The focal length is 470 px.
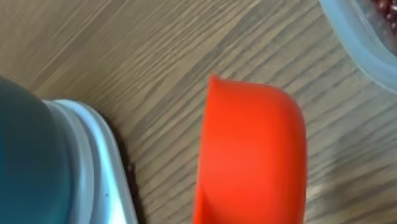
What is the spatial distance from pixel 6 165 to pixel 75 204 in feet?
0.207

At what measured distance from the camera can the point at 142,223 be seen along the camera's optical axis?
0.319 m

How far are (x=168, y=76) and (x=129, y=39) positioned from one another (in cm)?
5.9

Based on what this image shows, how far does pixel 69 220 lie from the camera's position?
0.993ft

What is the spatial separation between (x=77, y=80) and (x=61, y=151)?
120 mm

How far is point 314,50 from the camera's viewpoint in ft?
0.866

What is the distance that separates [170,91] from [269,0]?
90mm

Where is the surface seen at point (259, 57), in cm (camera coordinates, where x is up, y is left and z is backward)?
(3.2, -3.7, -28.8)

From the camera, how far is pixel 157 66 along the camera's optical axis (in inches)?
13.56

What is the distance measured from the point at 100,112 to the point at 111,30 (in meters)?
0.067

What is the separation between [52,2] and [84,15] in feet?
0.200

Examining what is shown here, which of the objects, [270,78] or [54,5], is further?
[54,5]

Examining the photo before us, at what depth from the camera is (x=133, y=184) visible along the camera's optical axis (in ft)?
1.093

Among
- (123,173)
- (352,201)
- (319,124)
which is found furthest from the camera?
(123,173)

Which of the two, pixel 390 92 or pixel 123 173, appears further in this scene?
pixel 123 173

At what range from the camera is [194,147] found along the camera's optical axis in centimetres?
30.4

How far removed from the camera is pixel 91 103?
1.267ft

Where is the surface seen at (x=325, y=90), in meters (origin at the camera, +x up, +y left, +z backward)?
(0.011, -0.069, -0.254)

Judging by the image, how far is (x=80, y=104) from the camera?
0.357 m

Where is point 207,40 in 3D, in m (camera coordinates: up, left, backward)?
(0.046, -0.006, -0.319)

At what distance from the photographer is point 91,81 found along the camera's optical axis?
39.3cm

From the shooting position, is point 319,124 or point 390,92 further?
point 319,124

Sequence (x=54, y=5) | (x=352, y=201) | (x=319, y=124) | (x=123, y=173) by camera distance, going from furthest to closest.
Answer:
(x=54, y=5), (x=123, y=173), (x=319, y=124), (x=352, y=201)
